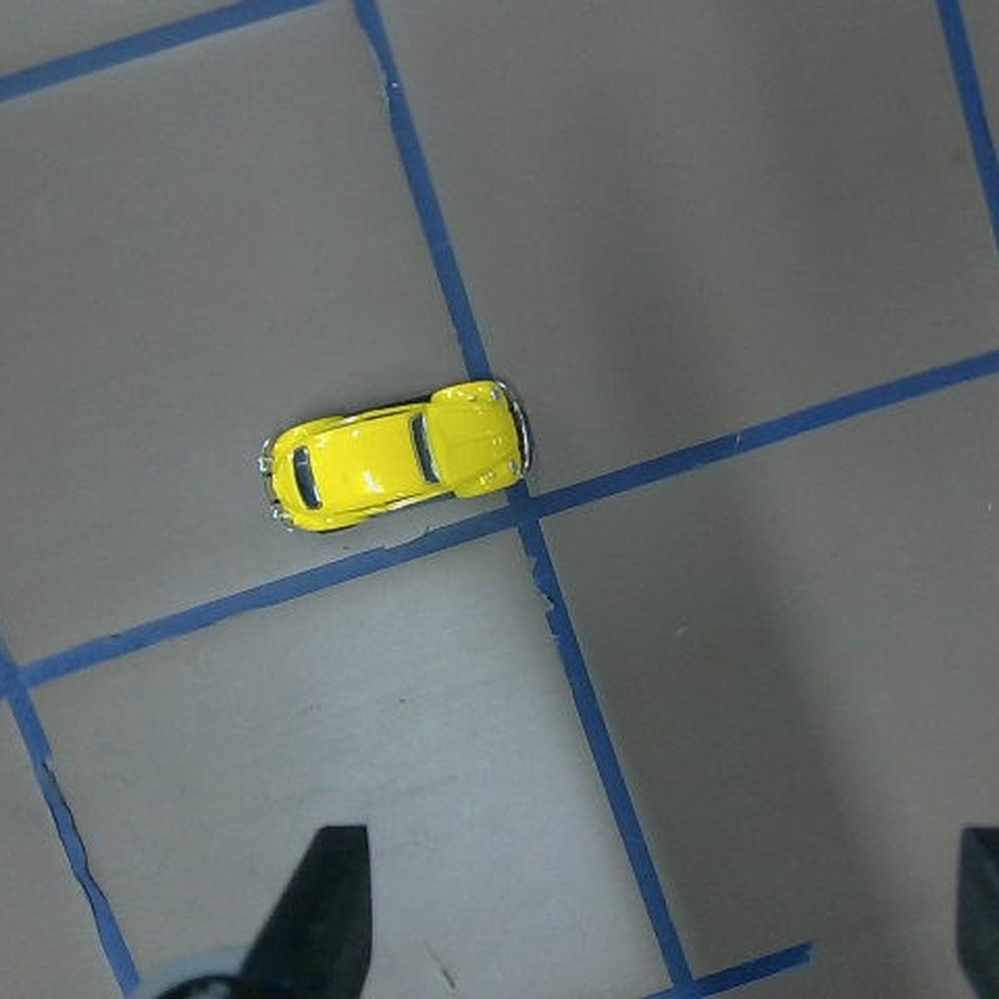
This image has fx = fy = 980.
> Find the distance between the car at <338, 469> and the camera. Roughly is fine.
The camera sees the car at <338, 469> at a depth of 16 inches.
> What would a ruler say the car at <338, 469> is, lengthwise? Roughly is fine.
The longest side of the car at <338, 469> is approximately 4 inches.
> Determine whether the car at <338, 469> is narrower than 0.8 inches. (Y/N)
N
